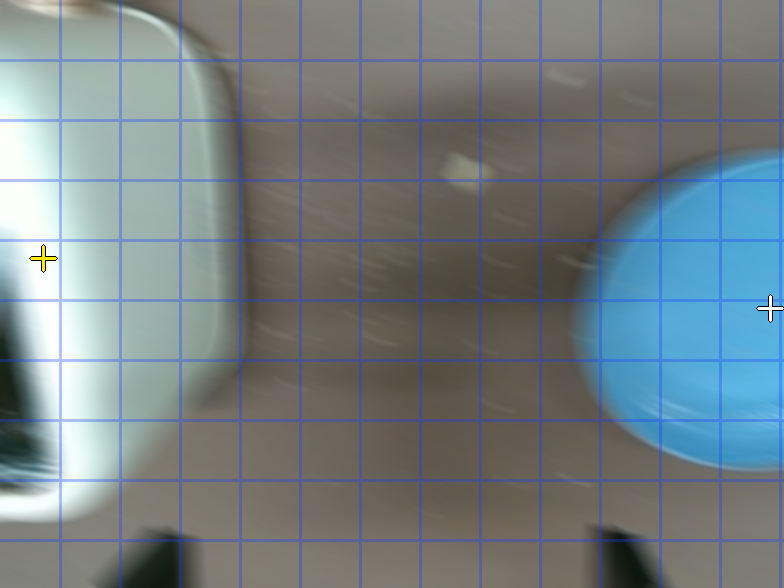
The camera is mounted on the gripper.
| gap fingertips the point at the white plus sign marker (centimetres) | 32.3 |
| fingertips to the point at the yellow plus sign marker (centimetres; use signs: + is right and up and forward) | [-14.5, 6.3, 11.0] |
